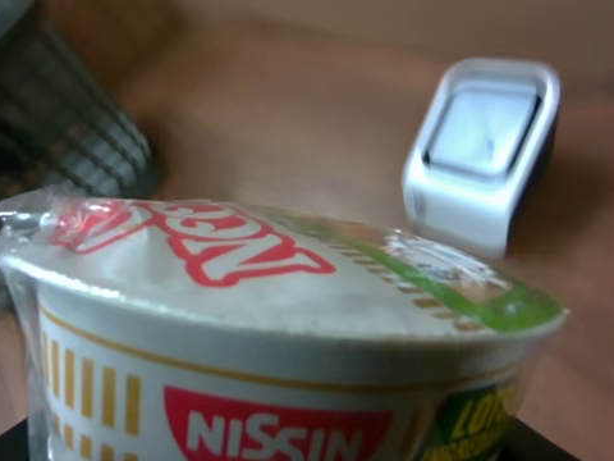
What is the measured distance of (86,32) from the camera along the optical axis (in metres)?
0.77

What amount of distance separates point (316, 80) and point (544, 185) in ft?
1.05

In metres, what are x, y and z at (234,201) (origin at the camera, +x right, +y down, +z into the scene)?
(-0.090, -0.036, 0.511)

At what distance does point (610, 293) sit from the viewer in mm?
309

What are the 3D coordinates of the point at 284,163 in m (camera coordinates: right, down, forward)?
(-0.028, -0.083, 0.511)

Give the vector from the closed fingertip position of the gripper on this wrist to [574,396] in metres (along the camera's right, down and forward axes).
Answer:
(0.185, 0.076, 0.194)

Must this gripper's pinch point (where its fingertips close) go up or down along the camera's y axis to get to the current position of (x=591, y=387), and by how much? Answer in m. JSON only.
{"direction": "down", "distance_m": 0.069}

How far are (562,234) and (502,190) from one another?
73 millimetres

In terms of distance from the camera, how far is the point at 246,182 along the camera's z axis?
522mm

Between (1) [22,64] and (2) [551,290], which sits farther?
(1) [22,64]

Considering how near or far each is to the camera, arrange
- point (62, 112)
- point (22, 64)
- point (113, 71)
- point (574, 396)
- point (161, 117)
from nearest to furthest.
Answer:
point (574, 396) < point (22, 64) < point (62, 112) < point (161, 117) < point (113, 71)

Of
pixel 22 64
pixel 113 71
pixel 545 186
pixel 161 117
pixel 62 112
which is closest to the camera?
pixel 545 186

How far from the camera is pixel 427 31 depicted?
0.48m

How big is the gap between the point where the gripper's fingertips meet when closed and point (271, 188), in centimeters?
41.2

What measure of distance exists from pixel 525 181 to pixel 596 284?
0.302ft

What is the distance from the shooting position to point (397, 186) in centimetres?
42.8

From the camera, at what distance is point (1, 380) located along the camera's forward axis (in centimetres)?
52.7

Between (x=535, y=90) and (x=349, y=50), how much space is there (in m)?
0.31

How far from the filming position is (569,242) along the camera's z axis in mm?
336

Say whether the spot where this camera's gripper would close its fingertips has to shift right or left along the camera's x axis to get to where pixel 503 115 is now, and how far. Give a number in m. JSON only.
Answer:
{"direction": "right", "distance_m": 0.155}

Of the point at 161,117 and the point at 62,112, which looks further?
the point at 161,117

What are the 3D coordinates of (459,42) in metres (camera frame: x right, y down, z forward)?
(0.167, -0.206, 0.466)

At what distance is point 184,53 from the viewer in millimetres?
763

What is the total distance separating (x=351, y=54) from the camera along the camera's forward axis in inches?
22.03

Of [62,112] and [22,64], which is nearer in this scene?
[22,64]

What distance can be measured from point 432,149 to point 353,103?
0.628ft

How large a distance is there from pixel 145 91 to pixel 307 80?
14.16 inches
